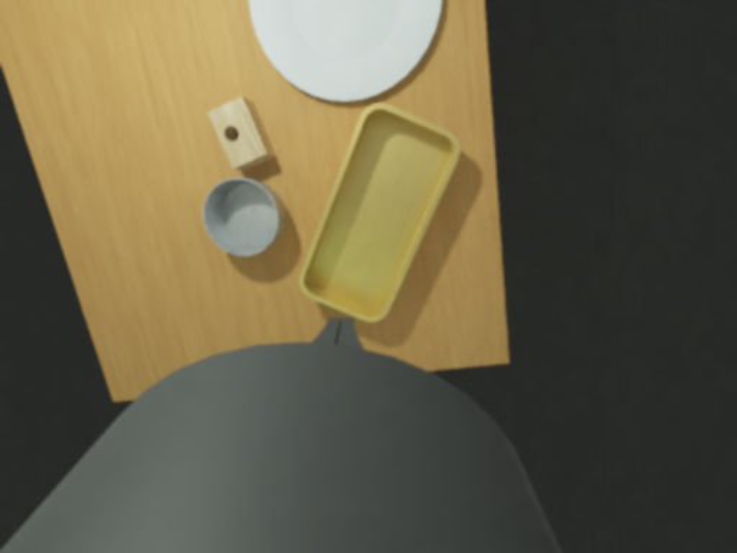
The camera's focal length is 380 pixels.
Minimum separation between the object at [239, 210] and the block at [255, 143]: 0.5 inches
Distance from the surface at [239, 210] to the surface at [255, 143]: 3.9 inches
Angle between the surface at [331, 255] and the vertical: 90°
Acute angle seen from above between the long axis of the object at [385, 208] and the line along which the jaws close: 68°
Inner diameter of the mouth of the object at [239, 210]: 3.7 inches
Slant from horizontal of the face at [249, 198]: 0°
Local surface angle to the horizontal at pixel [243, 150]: 0°
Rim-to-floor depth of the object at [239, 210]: 1.8 inches
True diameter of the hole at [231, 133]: 0.7 inches
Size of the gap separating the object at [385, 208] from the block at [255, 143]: 3.7 inches
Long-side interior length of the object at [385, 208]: 9.6 inches
